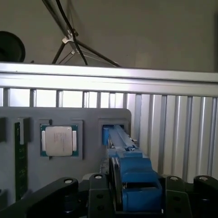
From the lens, the spot at [144, 46] is about 1.17 meters away.
When the blue carrier @ [133, 182] and the spot at [31, 85] are compared by camera distance, the farther is the spot at [31, 85].
Seen from the camera, the spot at [94, 6] lies at a depth of 1.18 meters.
